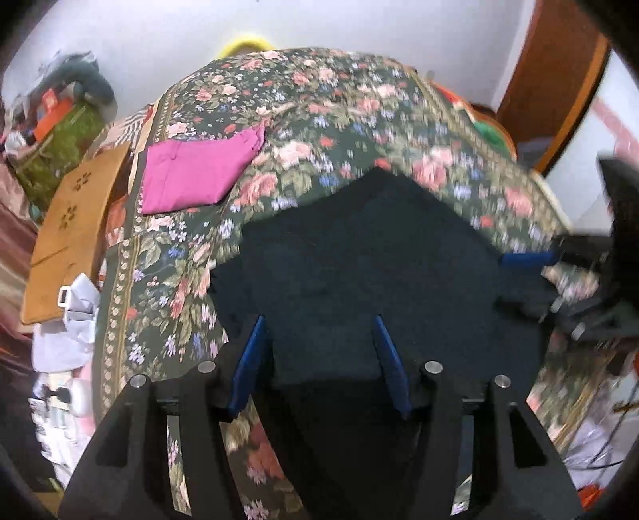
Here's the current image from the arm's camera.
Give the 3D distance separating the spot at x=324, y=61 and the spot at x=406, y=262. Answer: The distance is about 25.6 inches.
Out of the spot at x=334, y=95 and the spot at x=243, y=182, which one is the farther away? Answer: The spot at x=334, y=95 is farther.
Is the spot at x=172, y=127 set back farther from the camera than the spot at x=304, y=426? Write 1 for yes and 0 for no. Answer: 1
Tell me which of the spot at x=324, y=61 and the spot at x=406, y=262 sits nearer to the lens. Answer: The spot at x=406, y=262.
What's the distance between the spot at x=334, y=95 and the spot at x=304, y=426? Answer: roughly 22.2 inches
